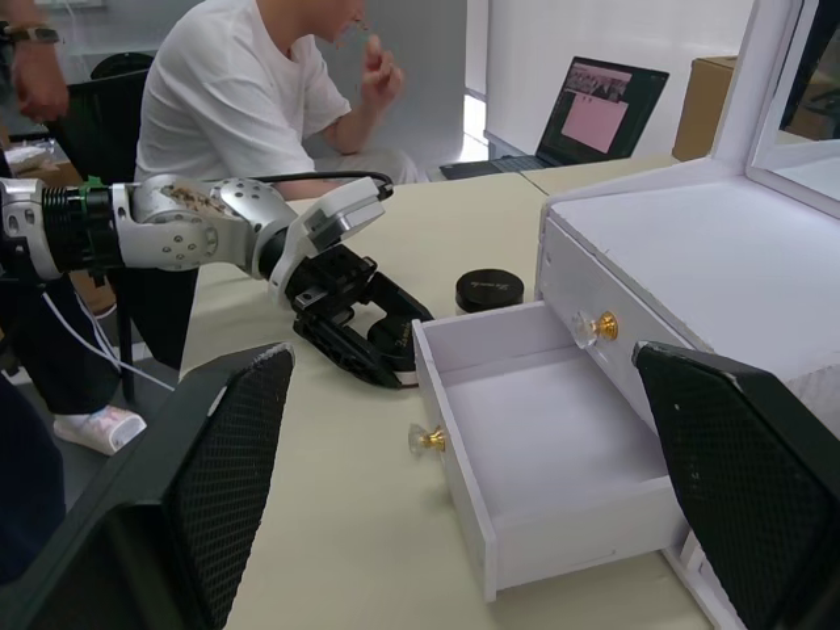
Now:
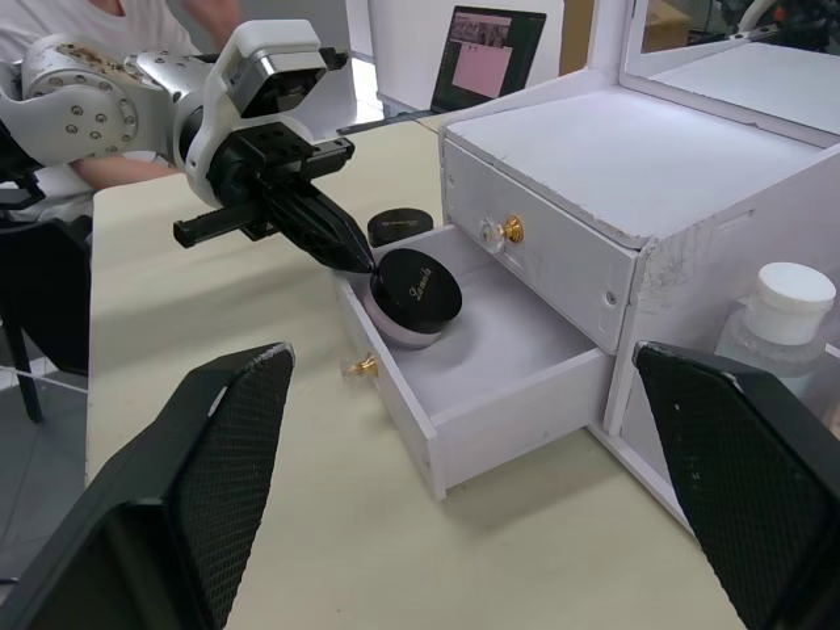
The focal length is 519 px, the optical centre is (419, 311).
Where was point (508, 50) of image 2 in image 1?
[624, 105]
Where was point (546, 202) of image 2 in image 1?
[648, 310]
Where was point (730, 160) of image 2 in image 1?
out of view
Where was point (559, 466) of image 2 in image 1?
[624, 588]
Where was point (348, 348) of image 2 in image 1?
[420, 410]
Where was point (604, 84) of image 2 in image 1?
[728, 175]
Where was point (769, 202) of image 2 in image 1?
out of view
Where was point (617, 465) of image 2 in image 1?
[691, 601]
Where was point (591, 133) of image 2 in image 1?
[706, 233]
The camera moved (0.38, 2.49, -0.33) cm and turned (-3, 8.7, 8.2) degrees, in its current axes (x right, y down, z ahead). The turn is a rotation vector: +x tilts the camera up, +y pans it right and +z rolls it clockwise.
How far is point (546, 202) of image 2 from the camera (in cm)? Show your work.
In image 1: (648, 310)
Lens distortion: small
With the camera's turn undone = (648, 310) rotated by (3, -8.7, -8.2) degrees = (556, 258)
Disparity in y = 258 − 202 = 56 px
Pixels from centre = 258 − 311 = -53 px
Depth = (focal length × move down − pixels from centre × move ahead) / disparity = (519 × 2.49 − (-53) × (-0.33)) / 56 = (1292.31 − 17.49) / 56 = 1274.82 / 56 = 22.8 cm
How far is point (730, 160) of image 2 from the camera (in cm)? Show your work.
In image 1: out of view, so can't triangulate
Depth by eye ≈ 22.8 cm
